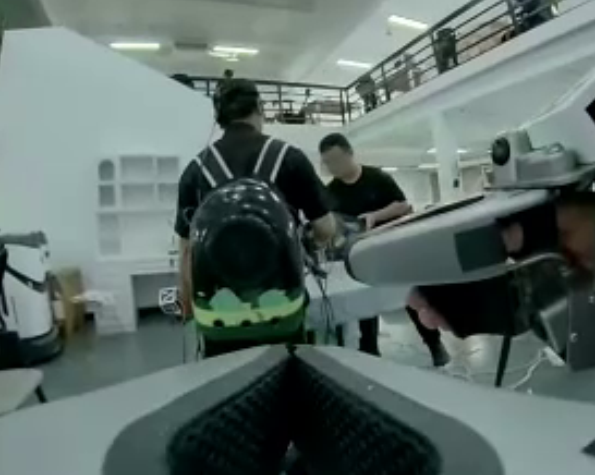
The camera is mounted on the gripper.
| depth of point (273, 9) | 21.7 feet. |
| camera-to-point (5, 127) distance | 10.1 feet. |
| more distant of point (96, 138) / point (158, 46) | Point (158, 46). |
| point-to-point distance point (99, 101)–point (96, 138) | 1.6 feet. |
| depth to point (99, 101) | 11.4 feet. |
